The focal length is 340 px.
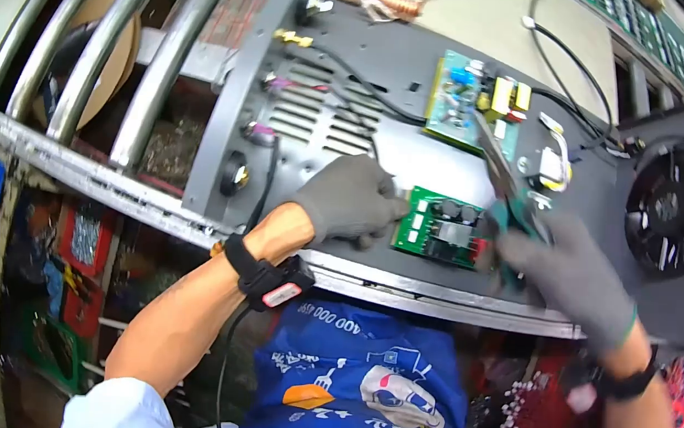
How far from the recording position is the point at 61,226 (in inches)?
24.50

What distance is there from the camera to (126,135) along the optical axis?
388mm

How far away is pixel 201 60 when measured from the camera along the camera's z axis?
0.618 metres

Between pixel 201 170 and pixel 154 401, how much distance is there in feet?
0.749

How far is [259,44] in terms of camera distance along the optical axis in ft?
0.977

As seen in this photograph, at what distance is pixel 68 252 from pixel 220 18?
0.761 m

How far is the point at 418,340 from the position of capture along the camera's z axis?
484mm

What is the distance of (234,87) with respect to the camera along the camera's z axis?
298 mm

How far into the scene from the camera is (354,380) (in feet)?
1.405

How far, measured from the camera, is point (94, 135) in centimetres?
123.7

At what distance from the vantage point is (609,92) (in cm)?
45.8

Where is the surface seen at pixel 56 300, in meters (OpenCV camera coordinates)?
(-0.730, 0.248, 0.620)

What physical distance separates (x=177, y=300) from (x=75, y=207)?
0.642 metres

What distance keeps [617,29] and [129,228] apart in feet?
4.239

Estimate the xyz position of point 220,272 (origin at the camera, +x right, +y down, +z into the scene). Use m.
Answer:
(-0.104, 0.052, 0.278)

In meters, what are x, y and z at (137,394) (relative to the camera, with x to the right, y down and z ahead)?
(-0.181, 0.167, 0.231)
